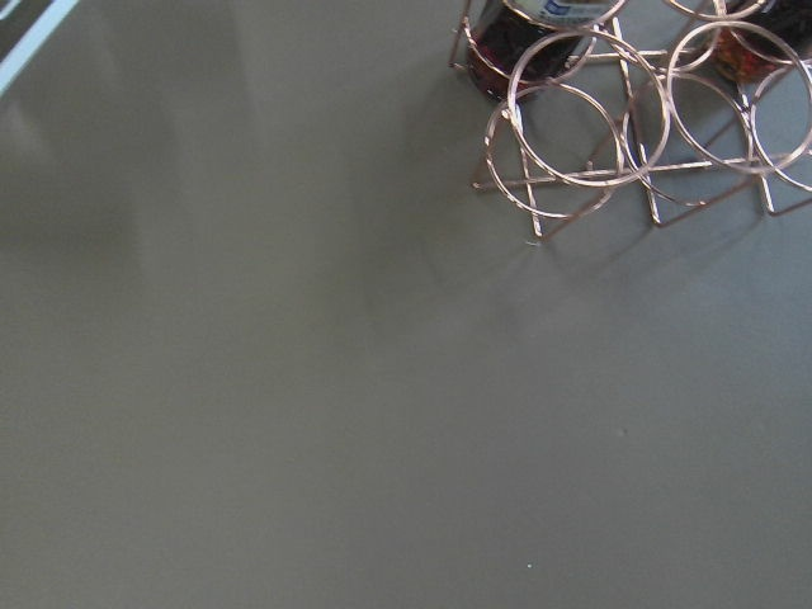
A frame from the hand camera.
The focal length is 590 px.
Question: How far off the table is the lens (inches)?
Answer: 15.6 inches

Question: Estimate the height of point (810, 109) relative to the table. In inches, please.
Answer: 0.0 inches

